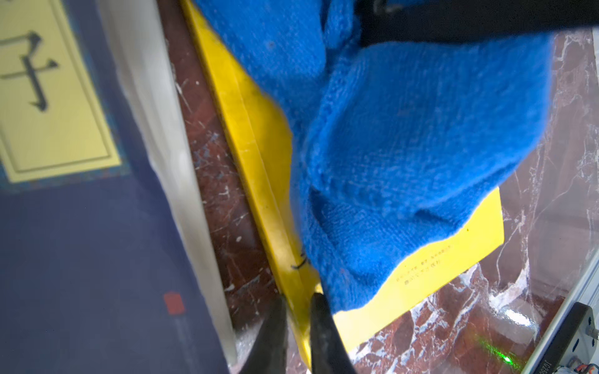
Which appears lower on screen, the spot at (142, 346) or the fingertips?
In the image, the spot at (142, 346) appears lower than the fingertips.
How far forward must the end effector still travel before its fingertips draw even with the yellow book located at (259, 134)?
Close to 1.9 cm.
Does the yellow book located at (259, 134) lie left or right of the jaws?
That's left.
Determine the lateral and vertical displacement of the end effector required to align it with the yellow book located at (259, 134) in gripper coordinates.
Move 1.5 cm left and 6.8 cm up.
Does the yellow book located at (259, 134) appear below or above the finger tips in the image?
In the image, the yellow book located at (259, 134) is above the finger tips.
